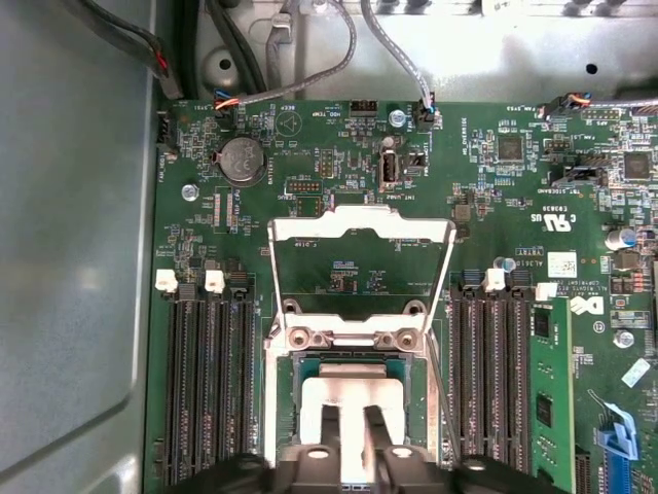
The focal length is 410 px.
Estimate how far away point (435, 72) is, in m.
0.205
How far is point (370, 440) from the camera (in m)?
0.122
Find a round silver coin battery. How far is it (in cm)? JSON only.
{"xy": [243, 159], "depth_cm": 18.1}
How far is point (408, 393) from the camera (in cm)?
17.6
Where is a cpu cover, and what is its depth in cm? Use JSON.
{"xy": [360, 218], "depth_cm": 12.7}
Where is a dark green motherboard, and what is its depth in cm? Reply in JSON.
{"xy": [494, 205], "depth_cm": 18.5}
